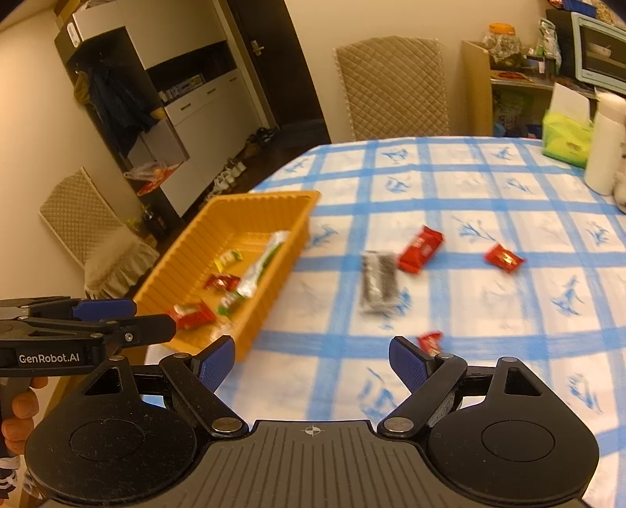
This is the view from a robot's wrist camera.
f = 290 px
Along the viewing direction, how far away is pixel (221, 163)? 2.46 meters
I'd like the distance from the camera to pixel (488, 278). 0.30 meters
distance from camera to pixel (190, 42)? 1.84 meters
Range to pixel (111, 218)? 1.58 meters
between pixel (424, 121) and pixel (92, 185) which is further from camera pixel (92, 185)
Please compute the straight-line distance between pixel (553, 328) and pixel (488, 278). 0.10 meters
